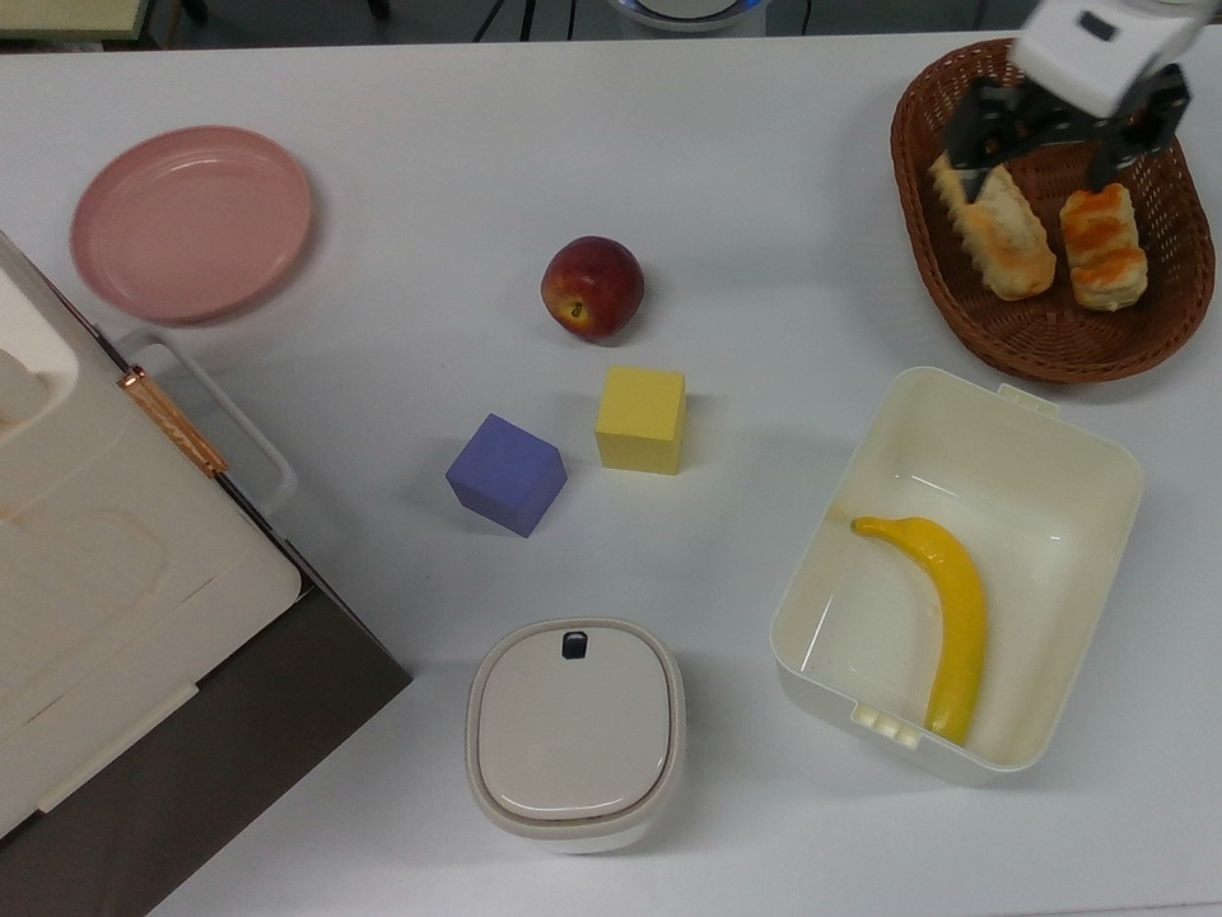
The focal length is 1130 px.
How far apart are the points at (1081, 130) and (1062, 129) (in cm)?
2.6
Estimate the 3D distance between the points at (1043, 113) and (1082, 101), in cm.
11.0
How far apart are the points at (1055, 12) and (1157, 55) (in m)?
0.060
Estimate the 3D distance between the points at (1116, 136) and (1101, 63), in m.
0.149
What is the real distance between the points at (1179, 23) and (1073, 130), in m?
0.138
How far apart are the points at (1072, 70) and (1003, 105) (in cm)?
11.5
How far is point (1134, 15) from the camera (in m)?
0.591
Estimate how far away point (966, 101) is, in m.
0.714
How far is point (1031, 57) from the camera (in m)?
0.598
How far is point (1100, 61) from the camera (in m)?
0.589
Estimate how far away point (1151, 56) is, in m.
0.592
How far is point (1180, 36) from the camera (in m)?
0.601
